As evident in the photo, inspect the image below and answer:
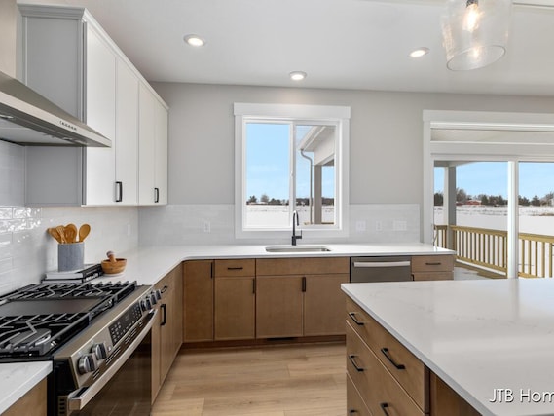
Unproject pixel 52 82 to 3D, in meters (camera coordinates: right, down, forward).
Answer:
(-1.21, -0.67, 1.60)

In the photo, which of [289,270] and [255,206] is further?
[255,206]

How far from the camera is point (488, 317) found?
3.64 ft

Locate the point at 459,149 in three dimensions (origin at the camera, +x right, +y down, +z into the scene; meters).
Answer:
(2.19, -0.70, 3.63)

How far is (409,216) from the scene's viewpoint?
3550 mm

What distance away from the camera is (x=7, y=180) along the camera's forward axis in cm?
152

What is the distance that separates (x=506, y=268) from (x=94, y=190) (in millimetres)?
4575

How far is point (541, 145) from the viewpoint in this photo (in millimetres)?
3790

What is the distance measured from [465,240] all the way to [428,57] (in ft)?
7.32

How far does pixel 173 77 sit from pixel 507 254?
14.7 feet

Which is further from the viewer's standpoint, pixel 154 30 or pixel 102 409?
pixel 154 30

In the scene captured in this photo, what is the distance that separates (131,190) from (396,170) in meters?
2.84

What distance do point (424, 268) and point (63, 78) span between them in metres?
3.11

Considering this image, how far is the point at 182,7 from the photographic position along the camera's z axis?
2.03 meters

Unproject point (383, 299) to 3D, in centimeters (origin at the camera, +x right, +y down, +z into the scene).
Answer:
(47, 41, 134)

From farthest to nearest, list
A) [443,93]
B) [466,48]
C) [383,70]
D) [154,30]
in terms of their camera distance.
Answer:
[443,93], [383,70], [154,30], [466,48]

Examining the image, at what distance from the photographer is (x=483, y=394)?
662 mm

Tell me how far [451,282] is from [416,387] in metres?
0.89

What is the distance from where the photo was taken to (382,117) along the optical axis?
3.52 meters

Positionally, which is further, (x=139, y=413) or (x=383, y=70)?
(x=383, y=70)

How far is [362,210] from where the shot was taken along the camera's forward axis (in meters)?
3.50

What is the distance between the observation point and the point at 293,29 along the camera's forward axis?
7.51 ft

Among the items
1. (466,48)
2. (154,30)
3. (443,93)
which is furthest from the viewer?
(443,93)
